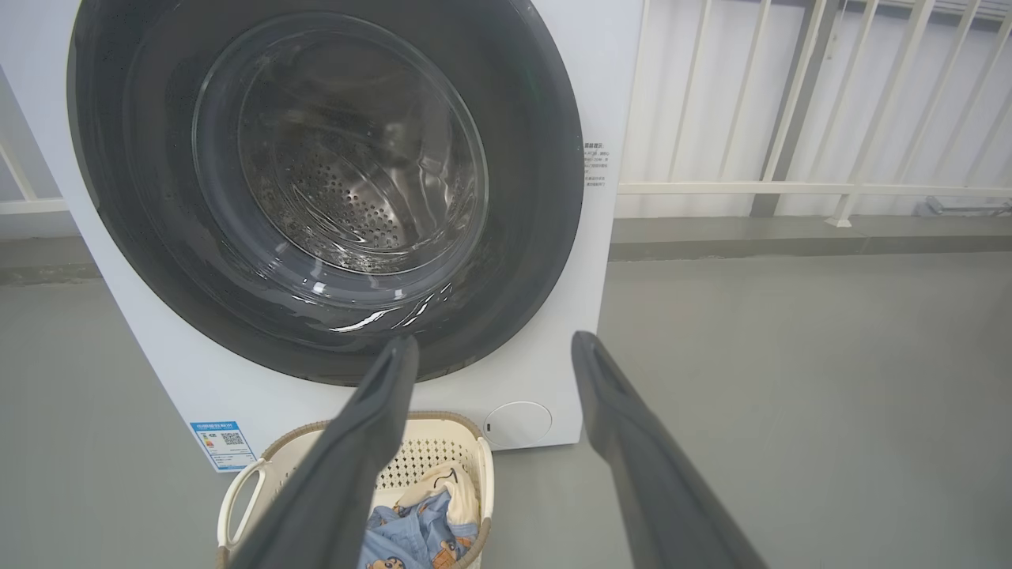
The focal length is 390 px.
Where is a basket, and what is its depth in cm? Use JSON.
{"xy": [444, 439], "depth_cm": 53.9}
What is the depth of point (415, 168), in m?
0.435
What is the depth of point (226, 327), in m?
0.419
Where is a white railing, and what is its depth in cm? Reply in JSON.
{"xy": [883, 145], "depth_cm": 124.0}
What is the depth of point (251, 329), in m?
0.426
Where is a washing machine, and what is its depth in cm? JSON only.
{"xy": [332, 160], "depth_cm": 43.2}
